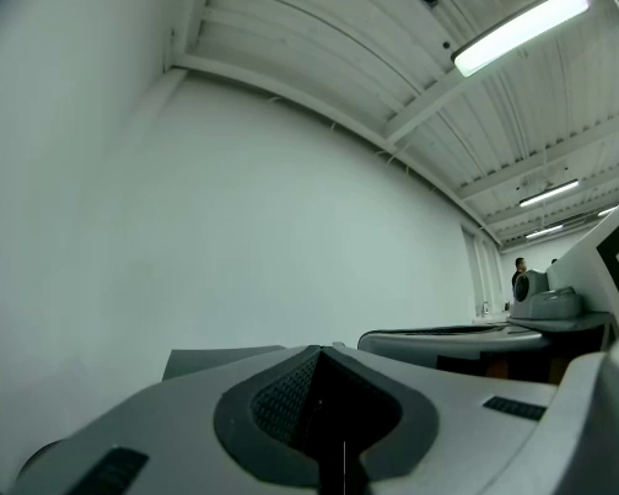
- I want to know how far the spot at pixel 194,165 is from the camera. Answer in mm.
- approx. 882 millimetres
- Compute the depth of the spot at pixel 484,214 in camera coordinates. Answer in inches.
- approx. 124 inches
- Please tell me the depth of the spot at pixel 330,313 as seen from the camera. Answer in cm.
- approx. 104 centimetres
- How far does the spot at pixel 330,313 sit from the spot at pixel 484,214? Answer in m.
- approx. 4.47 metres
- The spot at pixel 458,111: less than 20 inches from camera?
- no
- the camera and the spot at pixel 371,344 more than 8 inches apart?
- no
